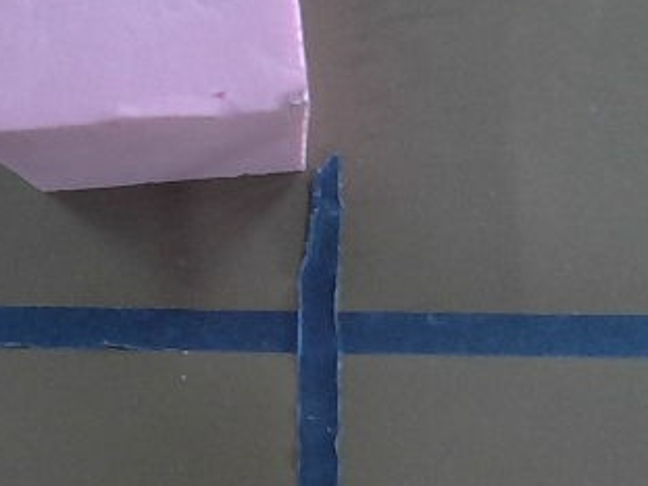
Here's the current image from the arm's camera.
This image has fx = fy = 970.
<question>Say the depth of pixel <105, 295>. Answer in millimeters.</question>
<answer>about 223mm</answer>
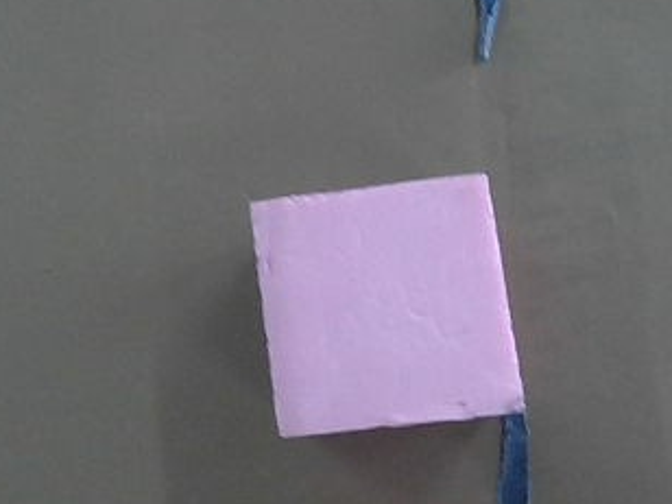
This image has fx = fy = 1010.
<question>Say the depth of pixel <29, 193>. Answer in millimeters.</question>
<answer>about 343mm</answer>
